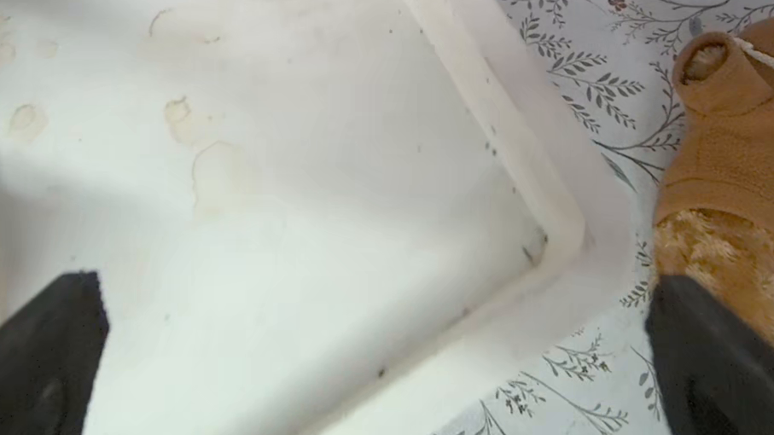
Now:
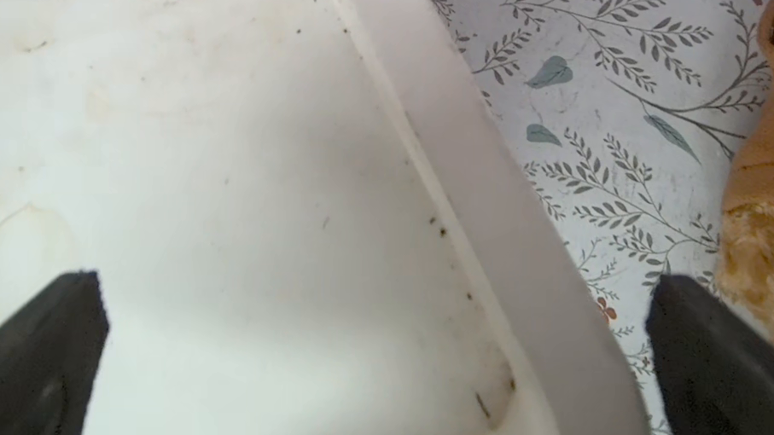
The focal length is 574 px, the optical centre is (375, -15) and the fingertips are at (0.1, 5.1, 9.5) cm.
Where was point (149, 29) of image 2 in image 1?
[290, 29]
